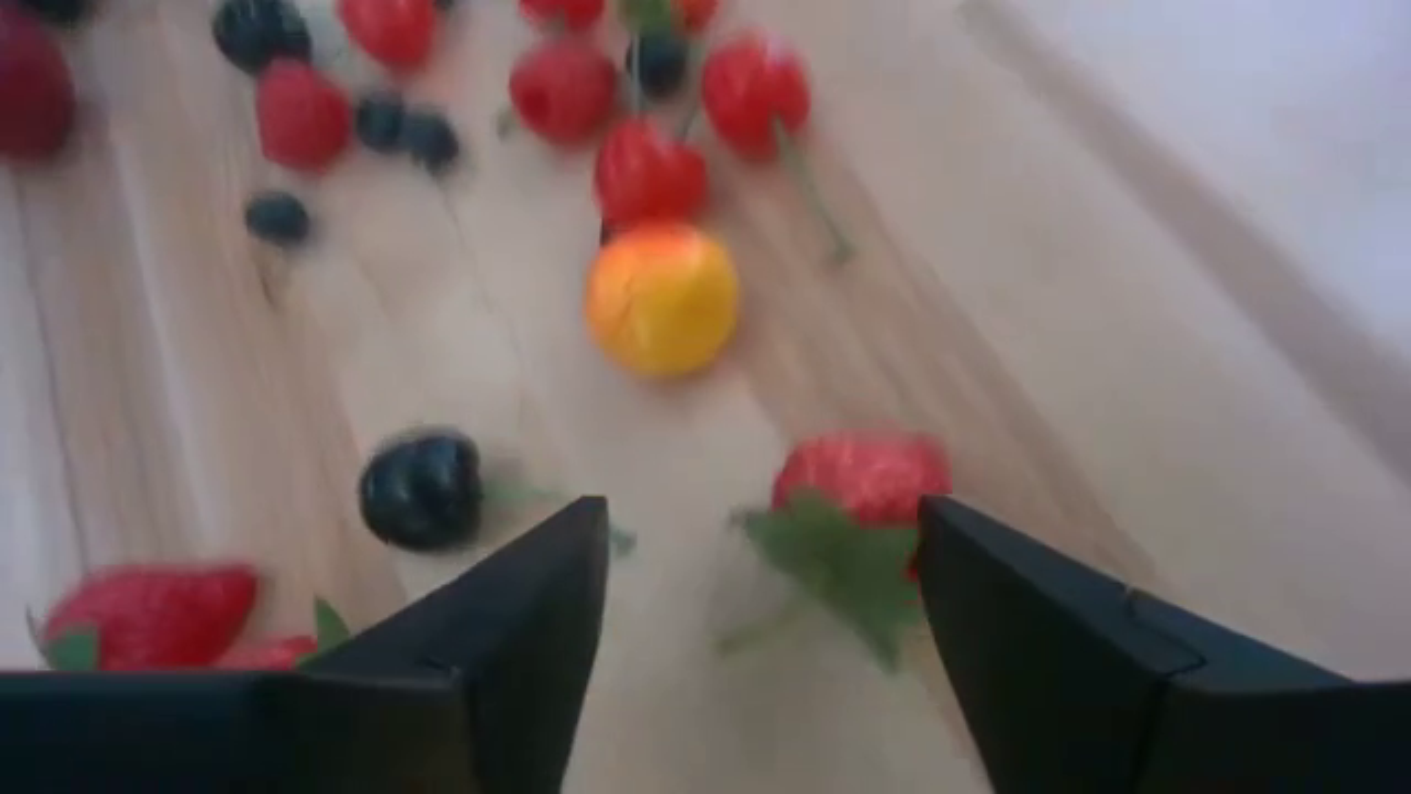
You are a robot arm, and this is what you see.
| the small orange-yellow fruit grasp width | 2.9 cm. |
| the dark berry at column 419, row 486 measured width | 2.4 cm. |
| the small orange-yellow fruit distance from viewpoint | 13.5 cm. |
